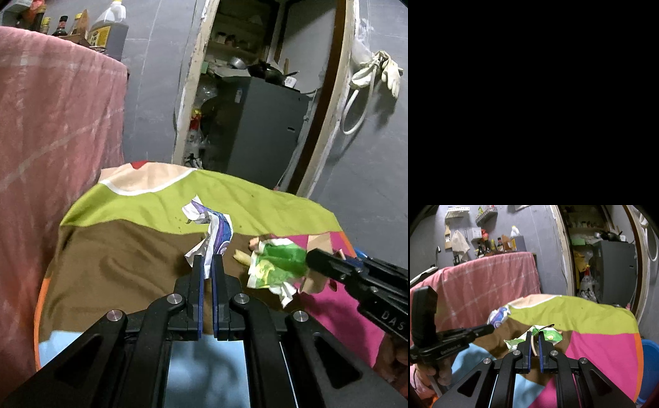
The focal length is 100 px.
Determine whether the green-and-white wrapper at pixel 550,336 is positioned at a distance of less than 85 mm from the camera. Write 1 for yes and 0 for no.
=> 0
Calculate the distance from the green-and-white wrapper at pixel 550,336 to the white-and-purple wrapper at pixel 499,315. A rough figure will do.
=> 102 mm
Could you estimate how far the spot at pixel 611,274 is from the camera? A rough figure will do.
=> 716 mm
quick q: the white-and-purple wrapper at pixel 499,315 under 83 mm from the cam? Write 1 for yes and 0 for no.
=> 0
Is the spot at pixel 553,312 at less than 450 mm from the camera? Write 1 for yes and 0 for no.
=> 1
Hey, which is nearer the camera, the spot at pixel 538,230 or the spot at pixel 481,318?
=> The spot at pixel 481,318
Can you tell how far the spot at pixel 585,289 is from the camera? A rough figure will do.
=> 1370 mm
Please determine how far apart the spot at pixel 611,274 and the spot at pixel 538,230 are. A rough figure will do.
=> 838 mm
